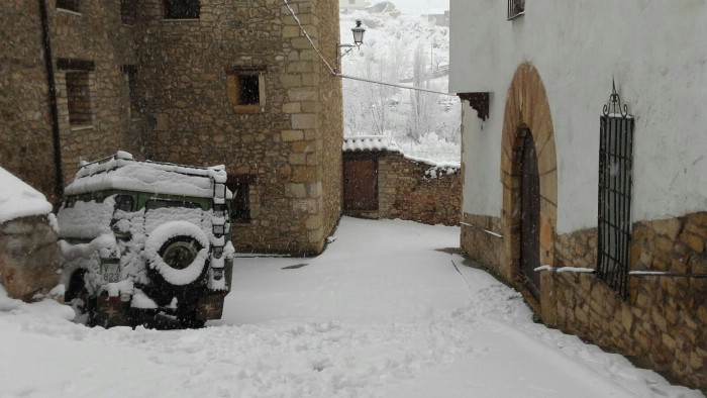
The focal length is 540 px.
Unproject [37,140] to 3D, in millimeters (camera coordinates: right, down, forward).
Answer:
(-4579, -842, 7859)

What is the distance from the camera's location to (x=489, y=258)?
9094 mm

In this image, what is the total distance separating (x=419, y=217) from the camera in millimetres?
16672

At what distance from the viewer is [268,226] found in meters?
11.1

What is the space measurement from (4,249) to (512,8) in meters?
6.30

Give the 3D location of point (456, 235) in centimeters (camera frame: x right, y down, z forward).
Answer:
(280, 101, 1481)

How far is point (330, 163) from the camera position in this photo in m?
13.4

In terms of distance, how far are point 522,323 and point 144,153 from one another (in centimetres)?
850

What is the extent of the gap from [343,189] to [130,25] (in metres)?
7.94

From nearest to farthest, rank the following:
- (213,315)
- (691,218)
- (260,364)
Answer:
(691,218), (260,364), (213,315)

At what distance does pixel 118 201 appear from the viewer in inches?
235

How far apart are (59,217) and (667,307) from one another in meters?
6.74

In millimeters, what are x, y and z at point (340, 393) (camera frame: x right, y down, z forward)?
(-86, 1325, 3691)

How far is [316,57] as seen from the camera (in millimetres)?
10742

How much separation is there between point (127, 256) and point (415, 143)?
27.0 metres

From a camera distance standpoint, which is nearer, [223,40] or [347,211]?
[223,40]

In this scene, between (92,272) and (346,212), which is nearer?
(92,272)

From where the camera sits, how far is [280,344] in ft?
16.1

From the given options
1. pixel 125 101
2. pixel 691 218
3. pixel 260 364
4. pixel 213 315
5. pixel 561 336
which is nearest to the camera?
pixel 691 218

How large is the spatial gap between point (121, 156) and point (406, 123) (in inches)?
1119

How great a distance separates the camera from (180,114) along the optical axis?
1108cm

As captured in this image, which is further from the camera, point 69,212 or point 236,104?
point 236,104

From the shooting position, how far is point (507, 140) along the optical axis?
7.62 m
